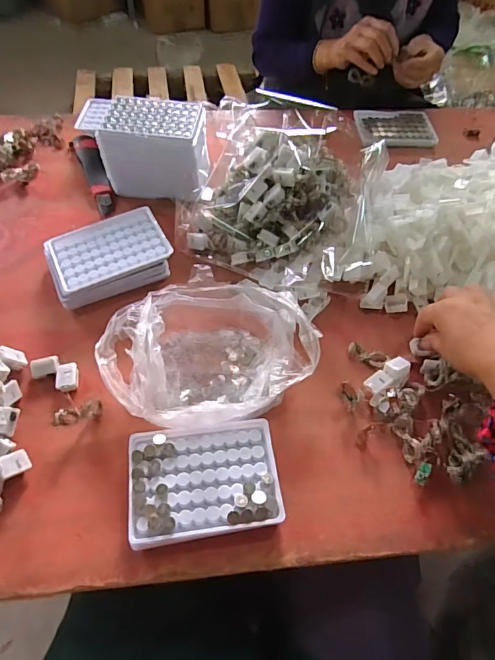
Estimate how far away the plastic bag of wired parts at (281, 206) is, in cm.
53.5
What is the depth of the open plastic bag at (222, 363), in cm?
44.9
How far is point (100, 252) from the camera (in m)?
0.513
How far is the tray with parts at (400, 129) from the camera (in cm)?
75.4
